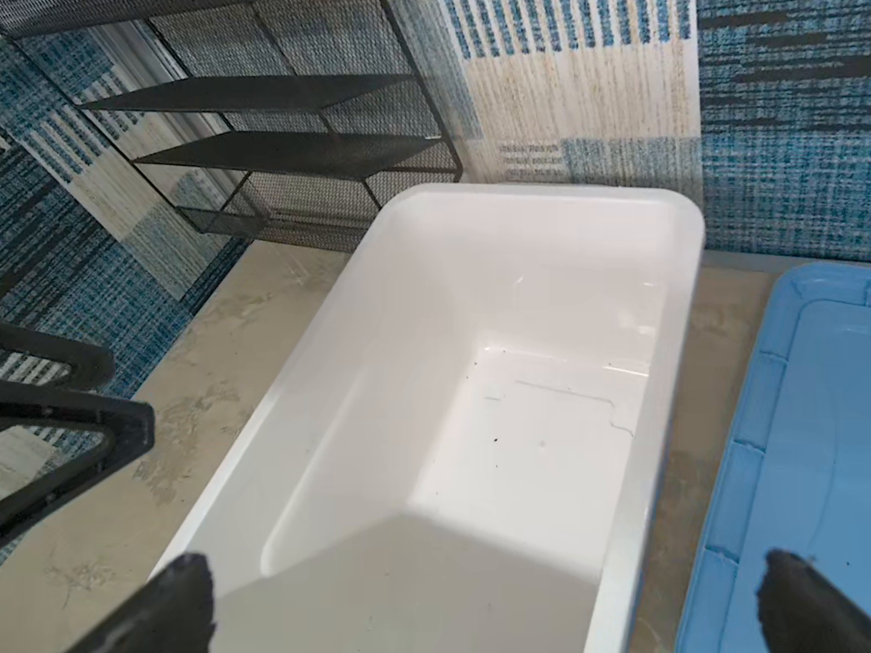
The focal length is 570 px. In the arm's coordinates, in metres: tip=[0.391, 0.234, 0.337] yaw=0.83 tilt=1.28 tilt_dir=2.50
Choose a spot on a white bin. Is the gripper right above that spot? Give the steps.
White bin: at (421, 517)
Spot straight below the gripper: below the image
Error right in the image ≈ -0.152 m
Error up in the image ≈ 0.162 m
Image right, in the arm's axes = (cos(yaw), sin(yaw)) = (cos(0.83), sin(0.83)) = (0.675, 0.738)
Image up, in the arm's axes = (-sin(yaw), cos(yaw)) = (-0.738, 0.675)
Move = error right × image right + error up × image up = -0.152 × (0.675, 0.738) + 0.162 × (-0.738, 0.675) = (-0.222, -0.003) m
Goal = tip + move = (0.391, 0.234) + (-0.222, -0.003) = (0.169, 0.231) m
Length of the move = √((-0.222)² + (-0.003)²) = 0.222 m
Lined up (within 0.02 m)? 0.222 ≥ 0.02, so no
